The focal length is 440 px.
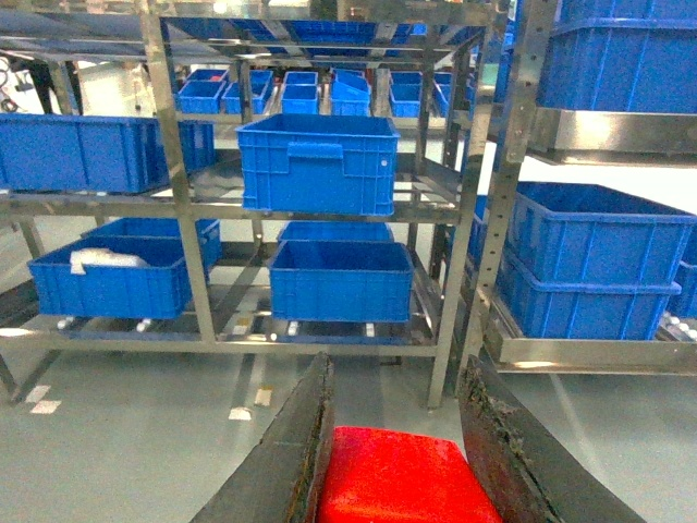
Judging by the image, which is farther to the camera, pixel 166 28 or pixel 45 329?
pixel 45 329

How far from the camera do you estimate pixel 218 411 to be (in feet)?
4.439

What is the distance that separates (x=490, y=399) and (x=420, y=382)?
4.729 ft

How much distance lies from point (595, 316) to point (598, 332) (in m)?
0.054

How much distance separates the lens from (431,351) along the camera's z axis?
1.232 m

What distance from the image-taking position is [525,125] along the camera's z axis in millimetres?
951

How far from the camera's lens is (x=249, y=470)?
0.065 meters

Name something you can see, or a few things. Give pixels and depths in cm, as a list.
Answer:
- small red plastic building block (396, 479): 8.0 cm

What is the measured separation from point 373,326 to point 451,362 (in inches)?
11.96

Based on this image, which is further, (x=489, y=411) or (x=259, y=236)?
(x=259, y=236)

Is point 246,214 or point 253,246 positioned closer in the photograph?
point 246,214

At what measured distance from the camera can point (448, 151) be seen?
158.5 centimetres

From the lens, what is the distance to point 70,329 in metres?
1.305

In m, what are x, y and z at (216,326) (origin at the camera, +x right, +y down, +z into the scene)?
(-0.383, 0.147, 1.219)

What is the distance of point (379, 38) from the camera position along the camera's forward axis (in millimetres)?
1023

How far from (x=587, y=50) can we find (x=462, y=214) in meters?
0.388

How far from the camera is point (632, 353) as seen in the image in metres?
1.112

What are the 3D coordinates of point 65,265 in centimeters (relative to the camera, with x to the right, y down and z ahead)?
(-81.4, -2.4, 123.5)
